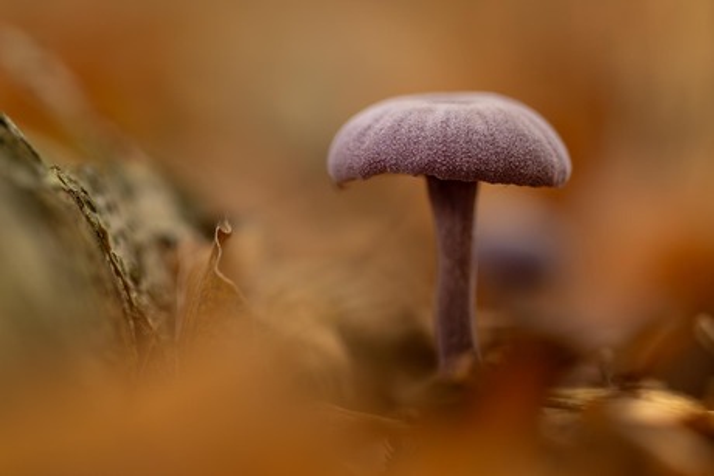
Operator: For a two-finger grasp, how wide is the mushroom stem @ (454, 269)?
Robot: 0.6 cm
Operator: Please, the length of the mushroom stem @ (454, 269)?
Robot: 3.3 cm
